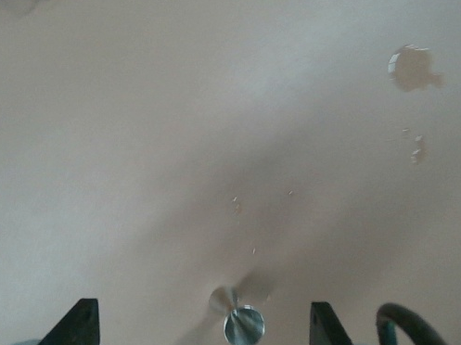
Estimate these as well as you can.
[request] Is the jigger at pixel column 242, row 324 to the gripper's left or to its right? Reply in plain English.
[reply] Easy: right.
[request] Tell me how much farther the gripper must advance to line up with the jigger at pixel column 242, row 324. (in m) Reply in plain English.
[reply] Still 0.242 m.
